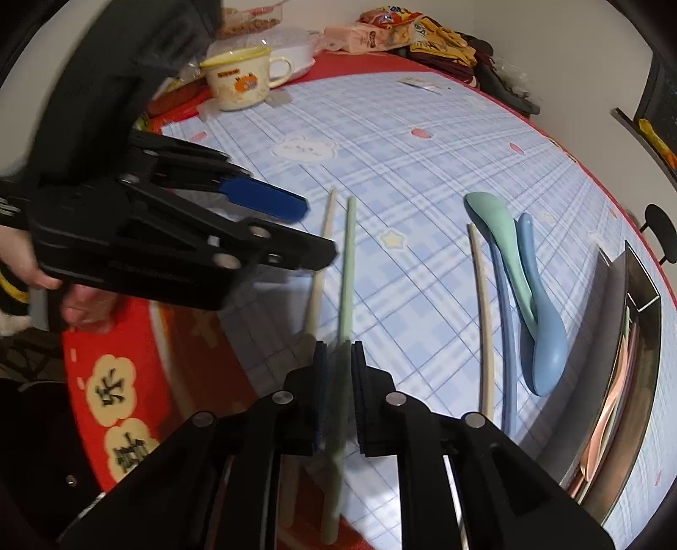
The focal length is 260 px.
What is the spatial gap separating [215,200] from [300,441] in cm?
19.7

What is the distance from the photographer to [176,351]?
0.134m

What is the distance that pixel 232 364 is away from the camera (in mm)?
133

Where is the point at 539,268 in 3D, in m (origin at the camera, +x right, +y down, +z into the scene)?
(0.170, -0.011, 0.169)

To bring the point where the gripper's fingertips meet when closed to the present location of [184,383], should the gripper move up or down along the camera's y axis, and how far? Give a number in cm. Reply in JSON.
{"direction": "down", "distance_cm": 2.3}

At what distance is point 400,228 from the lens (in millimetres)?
182

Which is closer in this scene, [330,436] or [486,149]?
[330,436]

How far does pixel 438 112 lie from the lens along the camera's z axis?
301 mm

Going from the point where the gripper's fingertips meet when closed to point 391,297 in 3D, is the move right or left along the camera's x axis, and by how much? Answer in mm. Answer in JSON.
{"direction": "right", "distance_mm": 32}

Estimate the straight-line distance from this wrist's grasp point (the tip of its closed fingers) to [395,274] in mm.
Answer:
64

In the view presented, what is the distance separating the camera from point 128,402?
0.114 meters

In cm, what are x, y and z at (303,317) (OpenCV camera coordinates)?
(-1.9, 2.1, 14.8)

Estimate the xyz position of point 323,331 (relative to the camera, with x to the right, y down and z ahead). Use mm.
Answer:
(-8, 28, 144)

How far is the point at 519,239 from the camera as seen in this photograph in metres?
0.173

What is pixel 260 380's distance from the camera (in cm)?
12.9

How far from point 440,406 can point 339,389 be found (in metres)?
0.057

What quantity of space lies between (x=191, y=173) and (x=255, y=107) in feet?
0.824

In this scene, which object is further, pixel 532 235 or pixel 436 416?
pixel 532 235

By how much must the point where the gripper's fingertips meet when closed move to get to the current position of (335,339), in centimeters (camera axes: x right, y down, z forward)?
(-0.2, -0.4, 1.3)

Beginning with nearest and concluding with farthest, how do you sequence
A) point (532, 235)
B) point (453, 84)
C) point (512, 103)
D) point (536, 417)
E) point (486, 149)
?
point (536, 417) < point (532, 235) < point (486, 149) < point (453, 84) < point (512, 103)

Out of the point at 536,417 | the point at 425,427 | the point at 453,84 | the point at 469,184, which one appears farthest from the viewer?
the point at 453,84

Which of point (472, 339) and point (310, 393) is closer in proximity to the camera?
point (310, 393)

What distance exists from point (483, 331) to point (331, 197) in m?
0.146

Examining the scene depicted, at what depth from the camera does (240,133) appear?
0.835 ft

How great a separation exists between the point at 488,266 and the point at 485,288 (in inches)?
0.97

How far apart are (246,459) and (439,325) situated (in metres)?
0.129

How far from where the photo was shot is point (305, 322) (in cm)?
14.6
